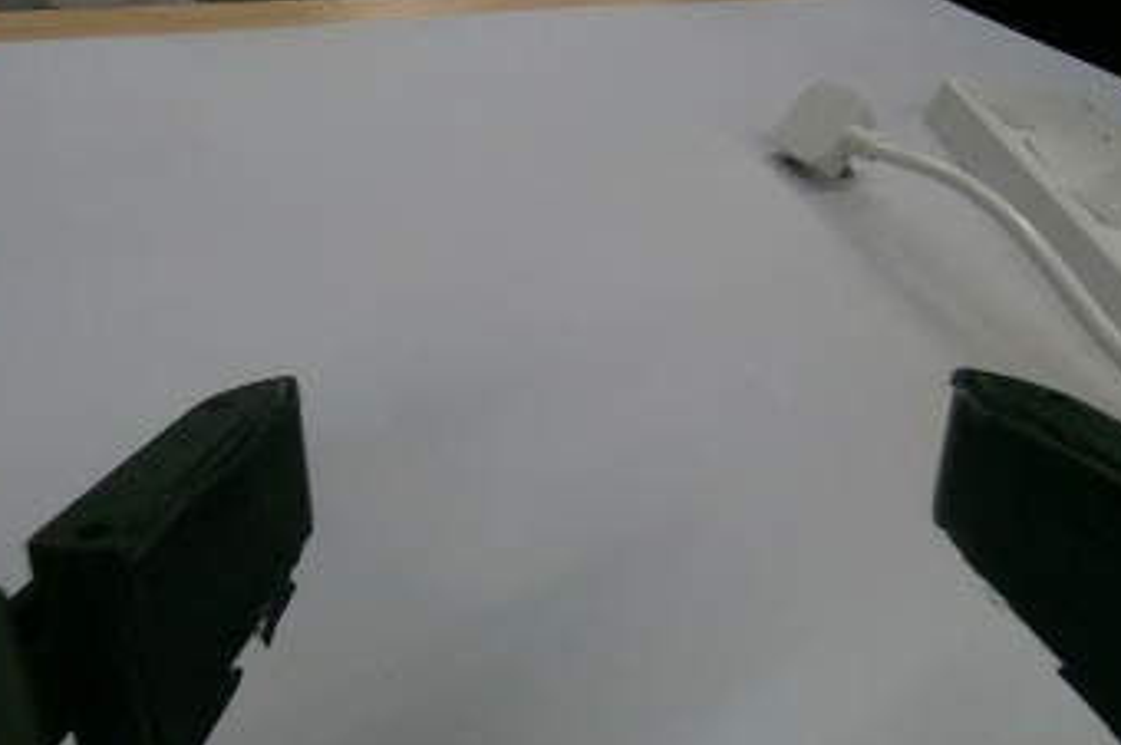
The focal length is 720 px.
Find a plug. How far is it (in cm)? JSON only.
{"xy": [832, 107], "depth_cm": 32.2}
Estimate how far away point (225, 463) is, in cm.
7.2
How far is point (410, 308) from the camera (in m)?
0.226
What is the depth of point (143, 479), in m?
0.067
